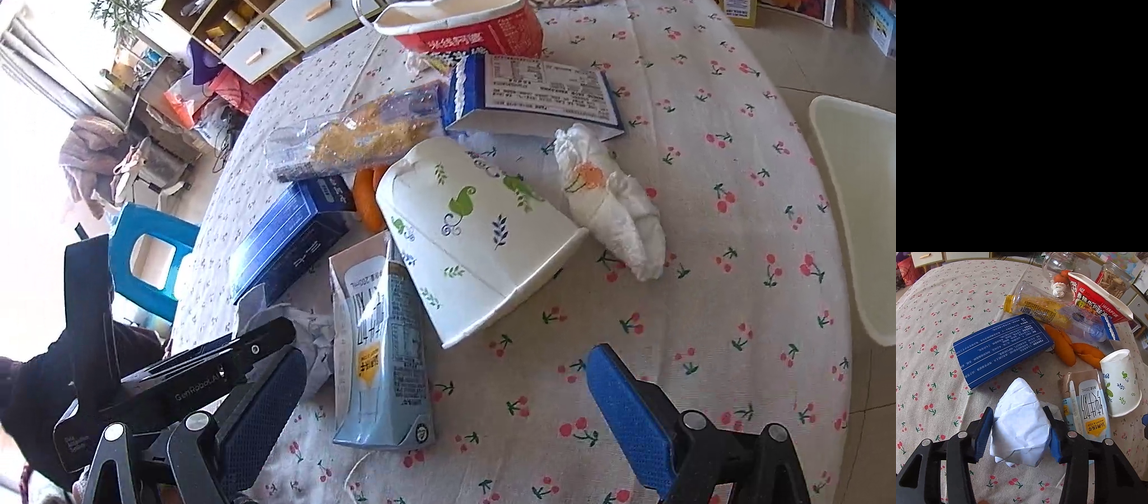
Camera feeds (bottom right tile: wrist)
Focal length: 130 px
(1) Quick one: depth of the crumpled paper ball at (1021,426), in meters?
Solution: Somewhere near 0.090 m.
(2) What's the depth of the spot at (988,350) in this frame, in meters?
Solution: 0.124 m.
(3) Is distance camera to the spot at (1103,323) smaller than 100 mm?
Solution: No.
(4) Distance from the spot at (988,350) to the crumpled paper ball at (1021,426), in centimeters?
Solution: About 7.9 cm.
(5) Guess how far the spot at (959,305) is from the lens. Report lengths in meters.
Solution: The camera is 0.195 m from the spot at (959,305).
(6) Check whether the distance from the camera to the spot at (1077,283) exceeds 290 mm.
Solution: No.
